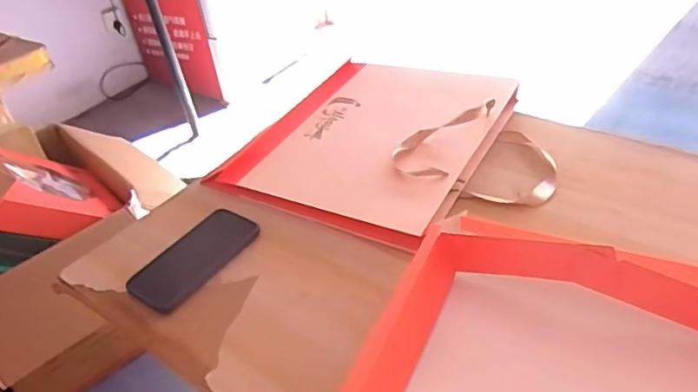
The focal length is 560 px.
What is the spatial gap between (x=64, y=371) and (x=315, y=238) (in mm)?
1011

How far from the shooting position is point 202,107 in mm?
2235

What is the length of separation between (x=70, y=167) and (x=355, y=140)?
3.052ft

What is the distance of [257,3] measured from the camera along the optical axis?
228.2 cm

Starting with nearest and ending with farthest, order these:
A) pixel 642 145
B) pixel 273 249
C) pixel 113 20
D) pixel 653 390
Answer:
pixel 653 390 → pixel 273 249 → pixel 642 145 → pixel 113 20

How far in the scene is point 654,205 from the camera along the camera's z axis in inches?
26.28

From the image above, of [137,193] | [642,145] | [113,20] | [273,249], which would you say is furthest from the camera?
[113,20]

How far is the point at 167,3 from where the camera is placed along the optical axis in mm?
2053

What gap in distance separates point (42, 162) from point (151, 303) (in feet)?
2.875

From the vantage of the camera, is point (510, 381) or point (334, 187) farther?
point (334, 187)

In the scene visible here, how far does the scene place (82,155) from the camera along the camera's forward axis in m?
1.403

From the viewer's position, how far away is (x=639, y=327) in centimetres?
50.3

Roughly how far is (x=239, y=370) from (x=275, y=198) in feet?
0.816

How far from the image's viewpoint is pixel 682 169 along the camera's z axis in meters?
0.698

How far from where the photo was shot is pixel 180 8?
206.8cm

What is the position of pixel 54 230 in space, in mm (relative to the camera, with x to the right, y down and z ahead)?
(-671, 78, 1265)

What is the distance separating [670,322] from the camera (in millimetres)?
495

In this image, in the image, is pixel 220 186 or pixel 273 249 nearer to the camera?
pixel 273 249

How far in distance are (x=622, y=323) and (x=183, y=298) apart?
0.454 m

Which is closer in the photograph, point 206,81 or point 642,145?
point 642,145

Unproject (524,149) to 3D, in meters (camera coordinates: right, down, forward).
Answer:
(0.243, -0.064, 0.769)

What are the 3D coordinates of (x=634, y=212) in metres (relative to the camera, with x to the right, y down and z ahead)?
(0.342, 0.019, 0.667)

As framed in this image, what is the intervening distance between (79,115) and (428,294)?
2.099 meters
